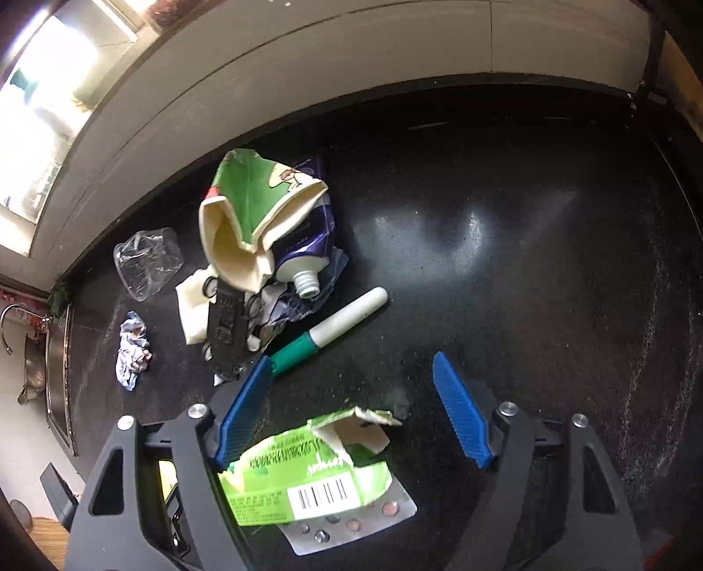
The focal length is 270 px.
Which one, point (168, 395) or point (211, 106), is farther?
point (168, 395)

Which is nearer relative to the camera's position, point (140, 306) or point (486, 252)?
point (486, 252)

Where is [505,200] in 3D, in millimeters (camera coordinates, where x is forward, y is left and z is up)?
(165, -109, 63)

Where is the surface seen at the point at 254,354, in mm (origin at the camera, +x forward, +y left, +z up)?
(160, 63, -42)

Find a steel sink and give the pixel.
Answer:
[57, 374]

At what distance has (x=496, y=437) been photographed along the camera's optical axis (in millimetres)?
62

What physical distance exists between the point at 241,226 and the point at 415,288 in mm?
110

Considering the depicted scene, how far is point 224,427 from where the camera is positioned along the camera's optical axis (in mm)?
67

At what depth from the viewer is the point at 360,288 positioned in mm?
179

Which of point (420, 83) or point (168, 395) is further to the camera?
point (168, 395)

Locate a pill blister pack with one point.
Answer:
(352, 525)

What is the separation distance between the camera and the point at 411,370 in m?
0.15

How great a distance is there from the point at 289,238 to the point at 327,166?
11.0 centimetres

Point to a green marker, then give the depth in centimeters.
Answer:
(330,330), 16.3 centimeters

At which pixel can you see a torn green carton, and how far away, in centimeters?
(308,472), 11.7 centimeters

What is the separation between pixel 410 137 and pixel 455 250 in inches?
4.40

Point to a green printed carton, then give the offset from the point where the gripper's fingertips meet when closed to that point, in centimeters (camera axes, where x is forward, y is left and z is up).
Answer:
(255, 202), offset (1.4, 5.8, 8.6)

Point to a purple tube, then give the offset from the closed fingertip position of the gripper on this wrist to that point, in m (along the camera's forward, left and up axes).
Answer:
(303, 246), offset (0.010, 0.027, 0.058)

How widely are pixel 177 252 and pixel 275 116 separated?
16.5 cm

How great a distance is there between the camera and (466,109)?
0.18 m

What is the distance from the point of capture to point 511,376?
136 mm

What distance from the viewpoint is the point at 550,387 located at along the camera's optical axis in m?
0.12

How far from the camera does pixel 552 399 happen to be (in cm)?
12.2
